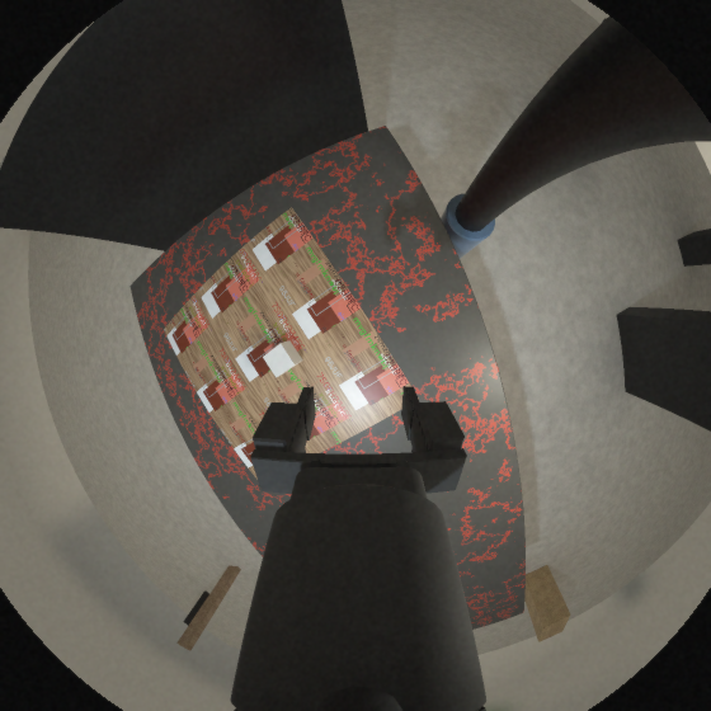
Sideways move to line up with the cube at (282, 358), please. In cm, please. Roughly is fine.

13 to the left

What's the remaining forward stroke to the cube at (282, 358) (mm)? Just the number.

257

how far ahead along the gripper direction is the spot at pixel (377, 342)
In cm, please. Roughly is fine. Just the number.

28

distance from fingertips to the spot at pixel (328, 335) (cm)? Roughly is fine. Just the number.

31

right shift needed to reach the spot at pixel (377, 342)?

yes

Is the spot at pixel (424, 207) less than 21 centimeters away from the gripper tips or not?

no

